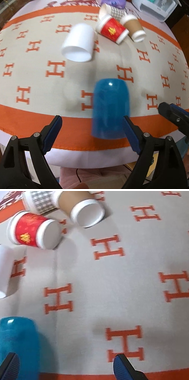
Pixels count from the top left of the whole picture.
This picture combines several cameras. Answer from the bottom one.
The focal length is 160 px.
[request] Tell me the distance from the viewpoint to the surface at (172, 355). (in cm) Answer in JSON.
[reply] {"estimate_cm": 17.3}
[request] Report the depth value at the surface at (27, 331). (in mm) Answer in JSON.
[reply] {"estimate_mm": 181}
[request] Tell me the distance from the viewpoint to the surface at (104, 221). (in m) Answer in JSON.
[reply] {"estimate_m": 0.286}
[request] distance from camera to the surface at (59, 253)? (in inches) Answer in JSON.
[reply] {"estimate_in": 10.9}
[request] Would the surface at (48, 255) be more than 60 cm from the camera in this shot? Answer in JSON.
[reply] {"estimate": false}
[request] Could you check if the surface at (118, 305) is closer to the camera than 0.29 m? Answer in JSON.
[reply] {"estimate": true}
